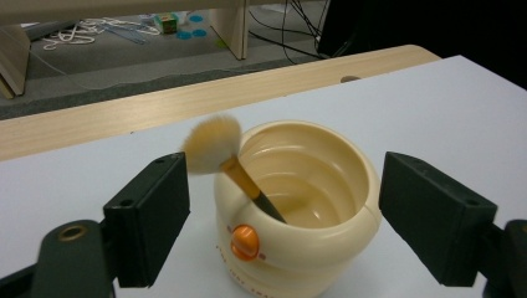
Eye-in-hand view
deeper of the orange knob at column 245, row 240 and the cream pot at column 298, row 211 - The cream pot.
